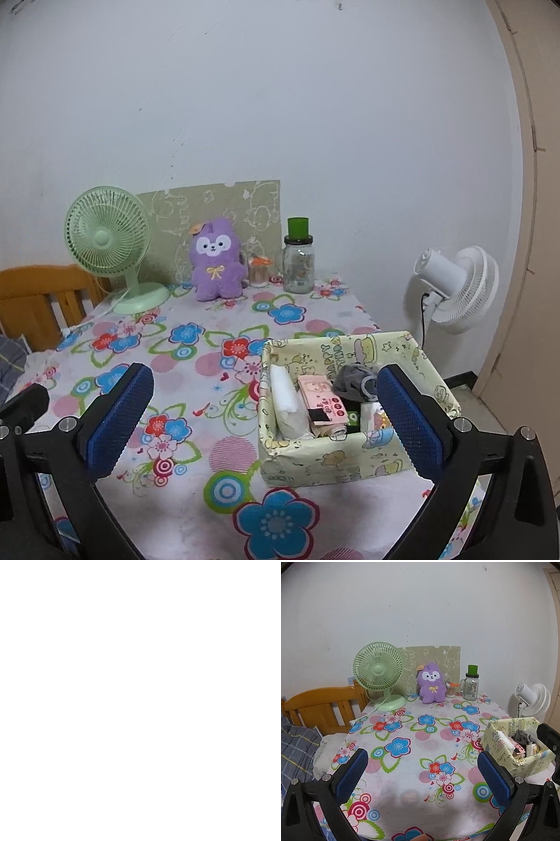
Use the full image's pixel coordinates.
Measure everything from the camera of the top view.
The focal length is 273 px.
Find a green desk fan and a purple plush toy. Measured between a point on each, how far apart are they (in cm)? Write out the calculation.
Green desk fan: at (110, 247), depth ≈ 52.7 cm
Purple plush toy: at (218, 260), depth ≈ 66.9 cm
Gap across the image ≈ 22.6 cm
Depth gap = 66.9 - 52.7 = 14.2 cm
Total distance = √(gap across the image² + depth gap²) = √(22.6² + 14.2²) = 26.7 cm
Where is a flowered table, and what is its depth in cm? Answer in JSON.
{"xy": [187, 353], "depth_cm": 47.8}
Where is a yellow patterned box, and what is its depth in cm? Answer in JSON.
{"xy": [355, 410], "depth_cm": 28.8}
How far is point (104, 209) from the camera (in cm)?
50.0
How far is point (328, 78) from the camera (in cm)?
59.4
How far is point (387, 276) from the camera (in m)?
0.84
